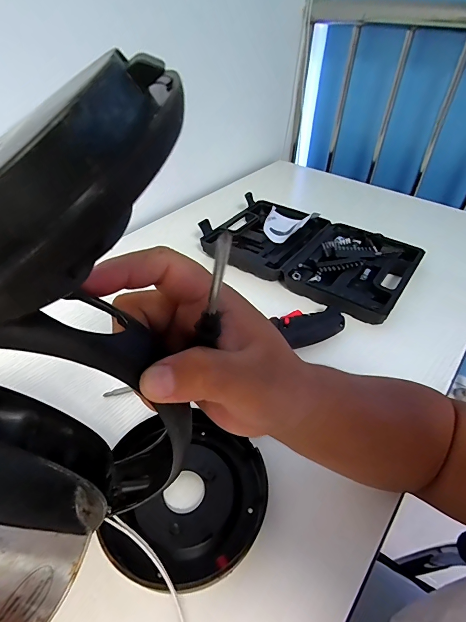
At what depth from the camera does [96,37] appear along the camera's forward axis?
1276 mm

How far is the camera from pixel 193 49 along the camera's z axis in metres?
1.20

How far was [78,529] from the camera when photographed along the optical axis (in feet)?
0.78

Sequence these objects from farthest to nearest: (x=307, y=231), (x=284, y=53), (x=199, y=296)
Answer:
(x=284, y=53)
(x=307, y=231)
(x=199, y=296)

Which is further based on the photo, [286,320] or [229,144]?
[229,144]

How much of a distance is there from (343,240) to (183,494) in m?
0.51

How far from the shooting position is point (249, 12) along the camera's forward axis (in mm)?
1013

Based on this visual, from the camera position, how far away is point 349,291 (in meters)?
0.55

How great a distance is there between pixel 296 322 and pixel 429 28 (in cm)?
82.7

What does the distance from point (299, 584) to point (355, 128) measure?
41.30 inches

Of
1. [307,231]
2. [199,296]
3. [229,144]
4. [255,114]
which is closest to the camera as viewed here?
[199,296]

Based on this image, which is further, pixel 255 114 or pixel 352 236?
pixel 255 114

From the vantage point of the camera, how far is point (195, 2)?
44.08 inches

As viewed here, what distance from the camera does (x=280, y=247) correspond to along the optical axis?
2.174 feet

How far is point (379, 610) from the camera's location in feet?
1.36

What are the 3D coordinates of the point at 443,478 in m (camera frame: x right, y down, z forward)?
(0.167, 0.132, 0.283)

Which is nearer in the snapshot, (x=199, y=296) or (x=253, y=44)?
(x=199, y=296)

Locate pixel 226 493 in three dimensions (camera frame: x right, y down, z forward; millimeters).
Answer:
(-6, 172, 336)

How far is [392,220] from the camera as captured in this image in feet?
3.30

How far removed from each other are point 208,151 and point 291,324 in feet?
3.52

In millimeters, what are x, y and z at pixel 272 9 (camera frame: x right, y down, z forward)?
(104, -803, 952)

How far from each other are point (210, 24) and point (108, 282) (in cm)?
130.9

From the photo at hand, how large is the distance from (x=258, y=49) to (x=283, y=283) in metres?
0.86
